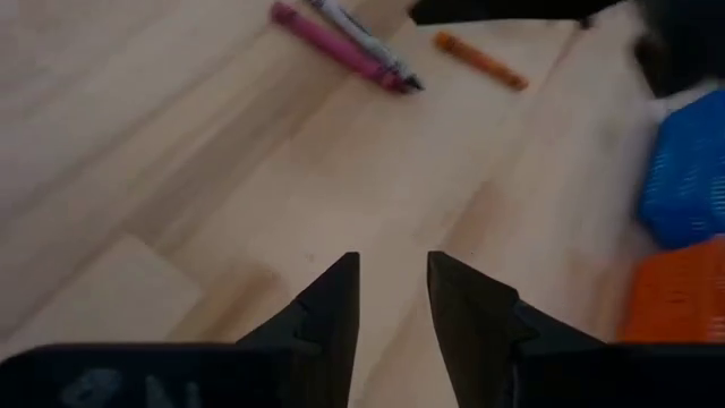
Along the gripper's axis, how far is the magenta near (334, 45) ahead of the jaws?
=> That'd be 13.7 cm.
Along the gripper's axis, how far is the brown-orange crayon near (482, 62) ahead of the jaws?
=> That'd be 19.3 cm.
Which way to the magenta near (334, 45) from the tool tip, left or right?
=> Hmm, left.
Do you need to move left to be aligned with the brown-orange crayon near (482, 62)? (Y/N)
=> N.
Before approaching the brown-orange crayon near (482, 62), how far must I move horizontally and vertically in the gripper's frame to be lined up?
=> You'd move 7.5 cm to the right and 6.4 cm up.
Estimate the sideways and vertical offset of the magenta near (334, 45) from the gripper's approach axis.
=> In the gripper's frame, pointing the fingers straight at the magenta near (334, 45) calls for a shift of 2.8 cm to the left and 7.1 cm up.
